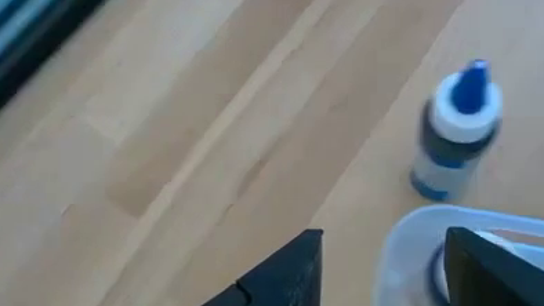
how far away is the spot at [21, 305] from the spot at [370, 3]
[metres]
roughly 0.306 m
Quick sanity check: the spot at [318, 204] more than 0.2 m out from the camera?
yes
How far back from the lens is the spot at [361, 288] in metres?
roughly 0.249 m
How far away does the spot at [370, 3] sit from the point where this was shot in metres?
roughly 0.324 m
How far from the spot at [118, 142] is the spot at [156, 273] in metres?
roughly 0.098 m
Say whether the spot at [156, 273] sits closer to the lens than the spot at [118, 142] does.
yes
